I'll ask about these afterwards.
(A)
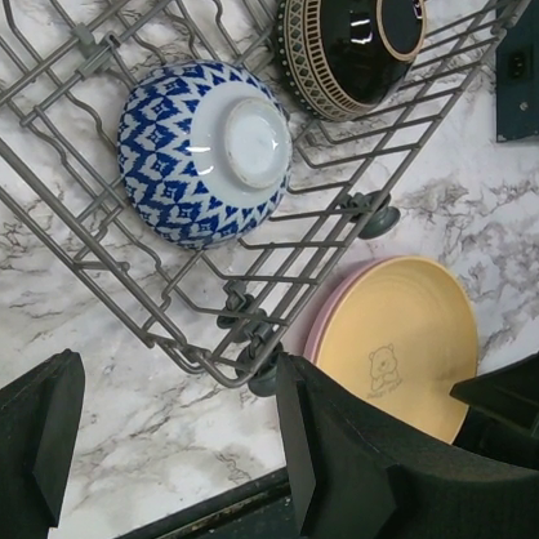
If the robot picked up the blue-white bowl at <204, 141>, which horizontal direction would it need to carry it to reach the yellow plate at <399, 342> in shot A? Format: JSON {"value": "right"}
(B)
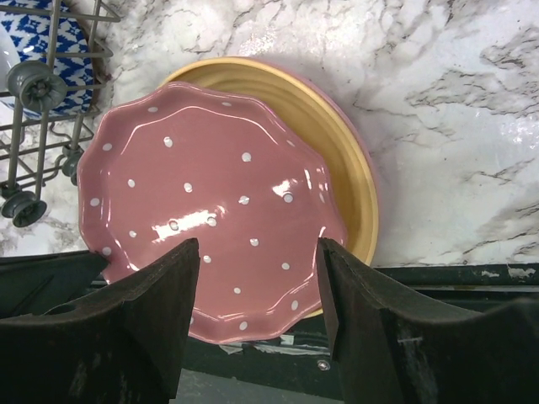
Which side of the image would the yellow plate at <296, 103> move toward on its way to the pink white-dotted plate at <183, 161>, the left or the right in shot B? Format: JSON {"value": "left"}
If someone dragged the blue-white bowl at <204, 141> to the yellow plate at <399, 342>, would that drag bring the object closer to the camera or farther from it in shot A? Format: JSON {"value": "farther"}
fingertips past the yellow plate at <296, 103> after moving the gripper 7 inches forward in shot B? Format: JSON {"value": true}
